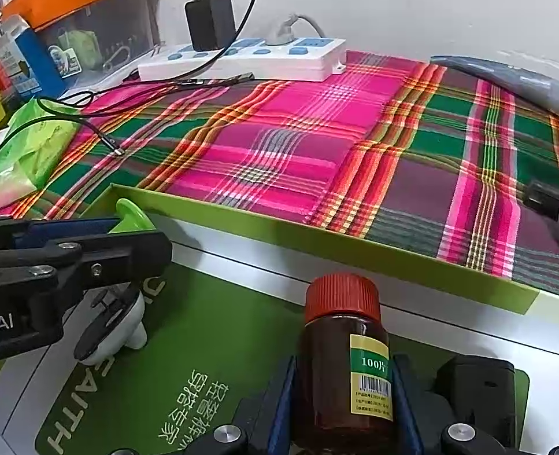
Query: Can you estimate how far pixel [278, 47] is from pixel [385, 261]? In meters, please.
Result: 0.303 m
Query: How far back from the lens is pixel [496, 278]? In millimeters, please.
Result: 100 mm
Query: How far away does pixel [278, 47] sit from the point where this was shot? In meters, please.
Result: 0.342 m
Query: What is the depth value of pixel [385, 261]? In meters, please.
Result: 0.121 m
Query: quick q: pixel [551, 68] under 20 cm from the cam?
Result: no
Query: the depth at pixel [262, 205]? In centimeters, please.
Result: 19.7 cm
